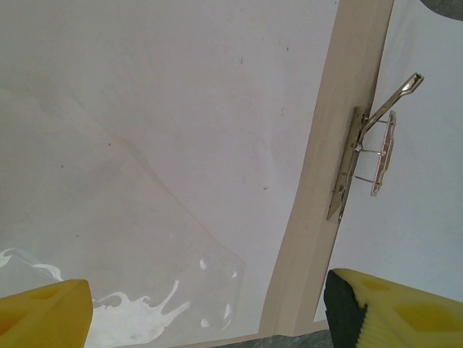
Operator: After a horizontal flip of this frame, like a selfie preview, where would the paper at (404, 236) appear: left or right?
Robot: Left.
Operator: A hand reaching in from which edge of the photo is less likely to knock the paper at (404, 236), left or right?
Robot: Left.
